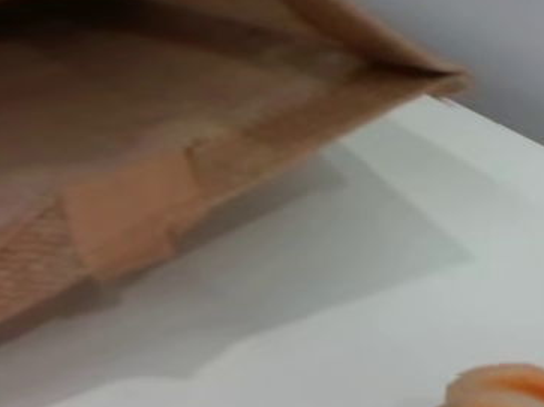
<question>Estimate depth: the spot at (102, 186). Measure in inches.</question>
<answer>Close to 9.9 in.</answer>
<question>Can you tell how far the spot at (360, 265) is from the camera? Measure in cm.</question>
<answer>Maybe 27.8 cm.</answer>
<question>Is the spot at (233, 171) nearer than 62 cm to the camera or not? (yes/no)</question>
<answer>Yes.</answer>
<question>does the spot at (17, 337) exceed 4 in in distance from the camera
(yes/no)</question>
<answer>Yes.</answer>
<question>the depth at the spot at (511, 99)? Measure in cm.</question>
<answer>The depth is 38.9 cm.</answer>
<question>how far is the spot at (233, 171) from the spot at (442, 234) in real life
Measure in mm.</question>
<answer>Somewhere around 77 mm.</answer>
